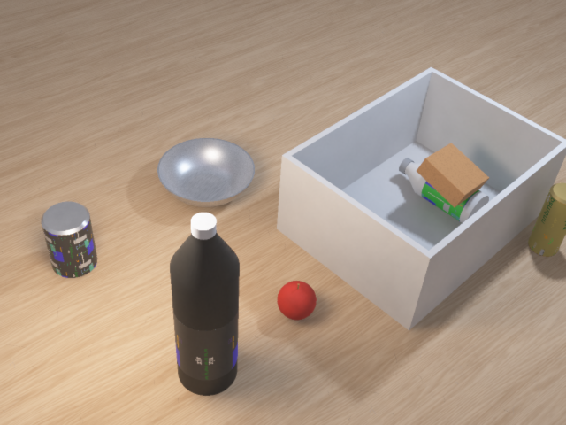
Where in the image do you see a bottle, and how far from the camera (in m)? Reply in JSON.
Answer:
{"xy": [205, 308], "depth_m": 0.910}

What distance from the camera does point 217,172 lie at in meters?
1.390

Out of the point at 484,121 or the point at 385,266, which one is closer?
the point at 385,266

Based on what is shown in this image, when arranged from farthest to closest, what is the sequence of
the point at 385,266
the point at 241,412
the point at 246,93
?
the point at 246,93
the point at 385,266
the point at 241,412

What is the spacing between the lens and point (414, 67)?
1.700 metres

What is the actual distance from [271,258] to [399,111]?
381 millimetres

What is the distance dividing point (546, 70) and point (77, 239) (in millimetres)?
1175

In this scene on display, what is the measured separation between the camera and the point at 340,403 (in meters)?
1.054

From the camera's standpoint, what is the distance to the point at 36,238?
1250 mm

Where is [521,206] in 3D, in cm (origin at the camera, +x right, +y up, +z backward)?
(40.5, 1.0, -123.9)

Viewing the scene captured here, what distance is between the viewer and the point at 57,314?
1.138 meters

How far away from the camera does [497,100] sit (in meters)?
1.624

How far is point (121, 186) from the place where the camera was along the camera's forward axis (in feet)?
4.445

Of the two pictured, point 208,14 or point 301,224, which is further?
point 208,14

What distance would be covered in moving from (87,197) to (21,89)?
1.249 ft

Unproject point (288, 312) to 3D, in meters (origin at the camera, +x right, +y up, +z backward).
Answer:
(0.009, -0.153, -1.125)

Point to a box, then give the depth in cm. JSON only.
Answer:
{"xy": [452, 174], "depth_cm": 125.6}

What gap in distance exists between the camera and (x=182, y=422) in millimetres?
1018

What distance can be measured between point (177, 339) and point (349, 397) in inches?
10.57
